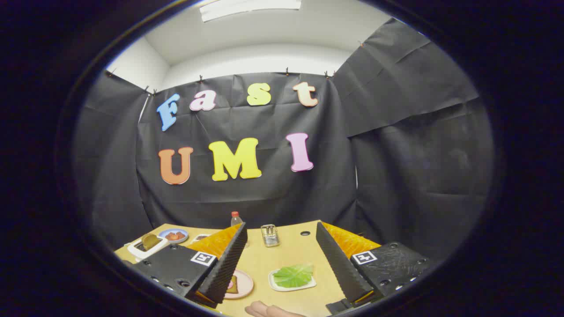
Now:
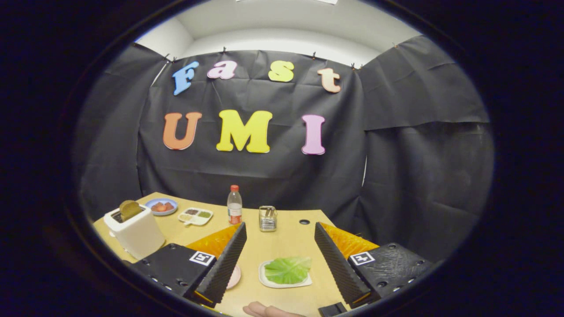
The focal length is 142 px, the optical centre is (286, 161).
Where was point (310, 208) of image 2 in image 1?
[310, 219]
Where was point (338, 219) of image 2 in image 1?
[339, 224]
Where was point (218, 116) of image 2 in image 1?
[208, 149]
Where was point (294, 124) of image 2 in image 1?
[279, 145]
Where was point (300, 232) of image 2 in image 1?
[301, 243]
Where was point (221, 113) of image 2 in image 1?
[210, 146]
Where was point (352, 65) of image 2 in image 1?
[325, 73]
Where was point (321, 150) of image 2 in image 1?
[310, 166]
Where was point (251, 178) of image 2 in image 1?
[249, 202]
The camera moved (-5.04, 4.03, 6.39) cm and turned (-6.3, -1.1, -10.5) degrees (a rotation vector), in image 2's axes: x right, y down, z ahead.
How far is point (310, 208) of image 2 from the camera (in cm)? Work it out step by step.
In image 1: (310, 219)
Lens distortion: too large to triangulate
Estimated depth ≈ 100.6 cm
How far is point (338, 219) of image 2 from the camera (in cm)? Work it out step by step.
In image 1: (339, 224)
Lens distortion: too large to triangulate
Estimated depth ≈ 99.9 cm
